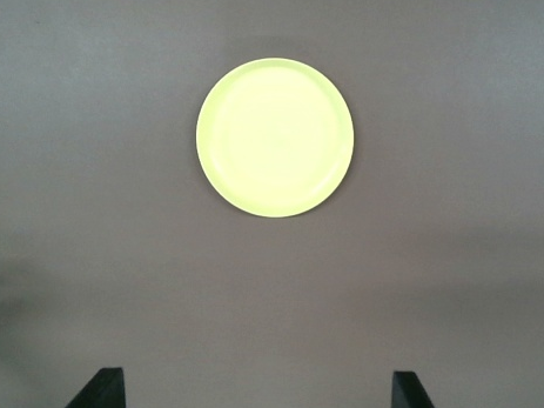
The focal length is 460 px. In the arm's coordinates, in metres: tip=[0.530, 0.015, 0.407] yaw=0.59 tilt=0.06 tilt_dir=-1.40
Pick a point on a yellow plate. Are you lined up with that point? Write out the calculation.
Yellow plate: pixel (275, 124)
Where the gripper would land: (289, 209)
Gap right in the picture: about -0.014 m
Gap up in the picture: about 0.102 m
Picture right, in the arm's axes = (cos(yaw), sin(yaw)) = (cos(0.59), sin(0.59)) = (0.831, 0.556)
Picture up, in the arm's axes = (-sin(yaw), cos(yaw)) = (-0.556, 0.831)
Move = gap right * picture right + gap up * picture up = -0.014 * (0.831, 0.556) + 0.102 * (-0.556, 0.831) = (-0.068, 0.077) m
Target = tip + move = (0.530, 0.015) + (-0.068, 0.077) = (0.462, 0.092) m
Distance to move = sqrt((-0.068)^2 + 0.077^2) = 0.103 m
Lined up (within 0.02 m)? 0.103 >= 0.02, so no
